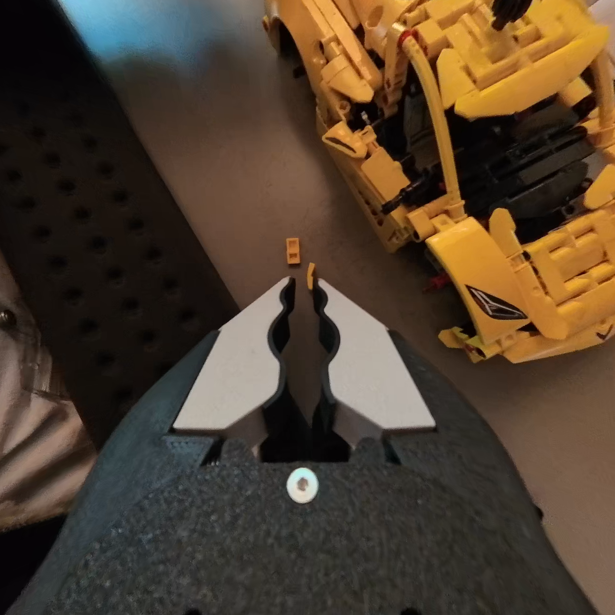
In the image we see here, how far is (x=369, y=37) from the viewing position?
0.410ft

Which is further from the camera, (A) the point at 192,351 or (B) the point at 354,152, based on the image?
(B) the point at 354,152

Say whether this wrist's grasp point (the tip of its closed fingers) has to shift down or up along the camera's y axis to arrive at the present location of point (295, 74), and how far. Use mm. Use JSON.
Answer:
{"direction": "up", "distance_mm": 135}

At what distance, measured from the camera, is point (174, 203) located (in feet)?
0.56

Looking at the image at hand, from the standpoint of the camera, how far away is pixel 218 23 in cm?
19.2

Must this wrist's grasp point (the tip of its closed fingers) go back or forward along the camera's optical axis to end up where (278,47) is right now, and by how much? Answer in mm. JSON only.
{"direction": "forward", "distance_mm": 26}

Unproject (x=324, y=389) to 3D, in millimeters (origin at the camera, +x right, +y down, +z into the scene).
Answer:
(5, 24, 75)

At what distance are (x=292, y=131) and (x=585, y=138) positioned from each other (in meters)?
0.16

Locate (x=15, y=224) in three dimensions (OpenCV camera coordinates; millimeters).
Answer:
(-172, -49, 152)

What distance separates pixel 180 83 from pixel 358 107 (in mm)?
139

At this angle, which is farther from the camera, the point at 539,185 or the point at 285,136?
the point at 285,136

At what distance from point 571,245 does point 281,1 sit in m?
0.20

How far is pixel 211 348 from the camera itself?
0.09 m

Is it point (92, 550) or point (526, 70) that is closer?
point (92, 550)

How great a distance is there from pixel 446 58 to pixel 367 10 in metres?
0.05

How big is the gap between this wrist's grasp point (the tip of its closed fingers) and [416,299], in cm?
7.1

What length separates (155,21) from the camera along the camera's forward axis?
196 millimetres

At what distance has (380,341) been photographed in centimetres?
9.0

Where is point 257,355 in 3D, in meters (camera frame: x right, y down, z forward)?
(-0.016, 0.016, 0.084)

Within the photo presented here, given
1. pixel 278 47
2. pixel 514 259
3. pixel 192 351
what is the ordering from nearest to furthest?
pixel 192 351 → pixel 514 259 → pixel 278 47

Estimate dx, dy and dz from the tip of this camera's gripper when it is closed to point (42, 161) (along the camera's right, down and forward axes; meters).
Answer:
(-0.162, -0.075, 0.006)

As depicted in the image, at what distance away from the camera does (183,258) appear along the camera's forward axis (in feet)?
0.51

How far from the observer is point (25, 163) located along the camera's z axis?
158 mm

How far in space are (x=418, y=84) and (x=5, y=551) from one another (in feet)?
1.00

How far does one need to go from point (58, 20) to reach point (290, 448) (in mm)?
330

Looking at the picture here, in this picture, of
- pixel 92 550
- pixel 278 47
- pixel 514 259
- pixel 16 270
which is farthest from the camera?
pixel 278 47

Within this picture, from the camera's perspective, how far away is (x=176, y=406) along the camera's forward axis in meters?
0.07
